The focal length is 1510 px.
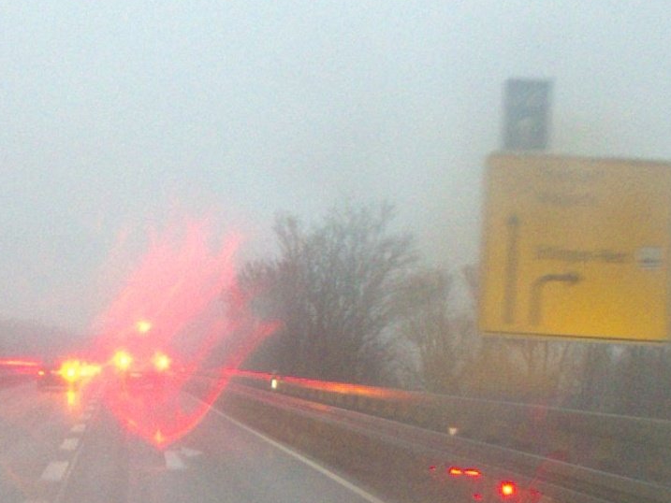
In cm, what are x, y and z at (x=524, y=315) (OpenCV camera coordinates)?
(238, 78, 1936)

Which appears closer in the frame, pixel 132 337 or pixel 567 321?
pixel 567 321

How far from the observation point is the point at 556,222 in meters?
19.5

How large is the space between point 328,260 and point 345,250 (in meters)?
0.31

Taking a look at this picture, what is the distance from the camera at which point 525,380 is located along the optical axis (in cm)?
1940

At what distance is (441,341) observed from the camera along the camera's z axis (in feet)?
63.6

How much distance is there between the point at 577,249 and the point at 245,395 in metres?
19.2

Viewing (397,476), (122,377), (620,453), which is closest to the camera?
(620,453)

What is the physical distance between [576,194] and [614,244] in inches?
29.9

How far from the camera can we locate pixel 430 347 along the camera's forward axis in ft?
63.8

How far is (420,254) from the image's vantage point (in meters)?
19.5

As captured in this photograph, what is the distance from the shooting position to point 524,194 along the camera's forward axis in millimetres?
19504

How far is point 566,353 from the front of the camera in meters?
19.4

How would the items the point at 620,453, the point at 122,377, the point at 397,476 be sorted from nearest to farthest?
the point at 620,453
the point at 397,476
the point at 122,377

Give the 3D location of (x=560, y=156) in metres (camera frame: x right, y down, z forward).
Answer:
(2.83, -1.13, 19.57)

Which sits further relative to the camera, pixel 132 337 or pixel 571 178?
pixel 132 337

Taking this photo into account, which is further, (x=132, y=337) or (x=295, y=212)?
(x=132, y=337)

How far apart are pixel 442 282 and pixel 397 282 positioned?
1.87 ft

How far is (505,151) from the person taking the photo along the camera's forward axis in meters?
19.6

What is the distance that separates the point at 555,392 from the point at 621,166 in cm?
284

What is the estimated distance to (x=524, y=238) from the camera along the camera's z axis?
19449 millimetres

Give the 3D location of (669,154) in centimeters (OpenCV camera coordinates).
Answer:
(419, -115, 1963)

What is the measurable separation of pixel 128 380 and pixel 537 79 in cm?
4907
